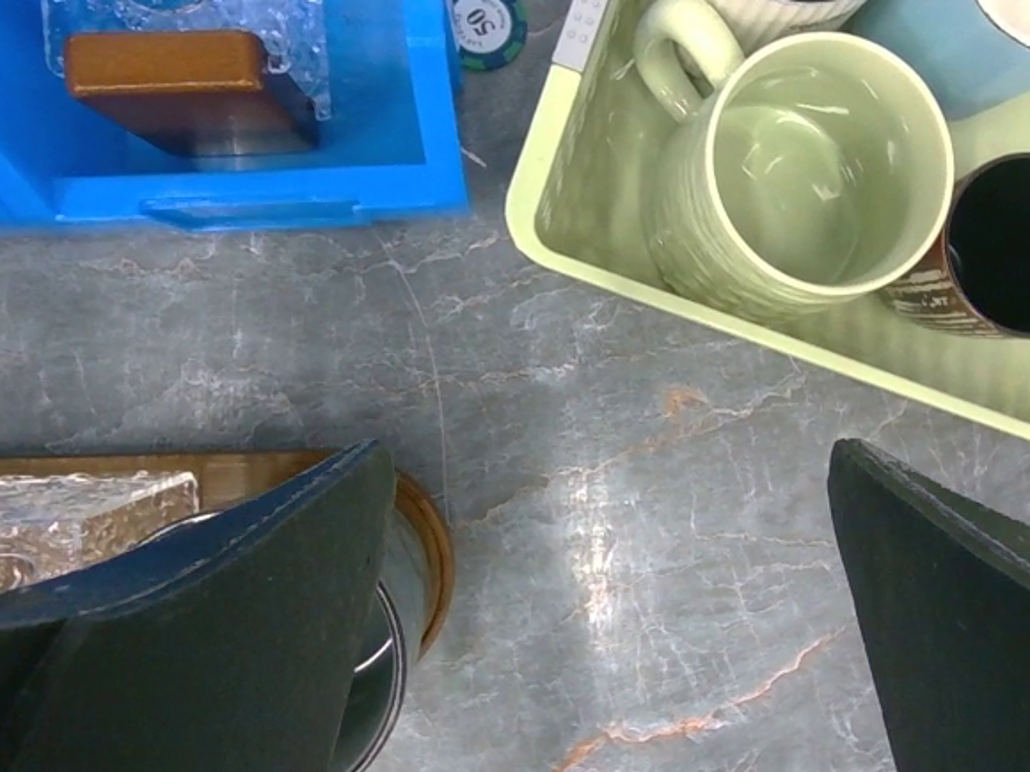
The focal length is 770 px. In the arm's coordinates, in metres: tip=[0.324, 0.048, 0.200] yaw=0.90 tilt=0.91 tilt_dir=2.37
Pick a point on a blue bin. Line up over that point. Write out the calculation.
Blue bin: at (32, 164)
Where the gripper would land: (558, 412)
Error right in the picture ≈ -0.175 m
Error up in the picture ≈ 0.085 m
Picture right, in the arm's axes = (cos(yaw), sin(yaw)) = (cos(0.90), sin(0.90)) = (0.622, 0.783)
Picture up, in the arm's axes = (-sin(yaw), cos(yaw)) = (-0.783, 0.622)
Move = error right · picture right + error up · picture up = -0.175 · (0.622, 0.783) + 0.085 · (-0.783, 0.622) = (-0.175, -0.084) m
Target = tip + move = (0.324, 0.048) + (-0.175, -0.084) = (0.149, -0.036) m
Length of the move = √((-0.175)² + (-0.084)²) = 0.194 m
Lined up already (within 0.02 m)? 0.194 ≥ 0.02, so no
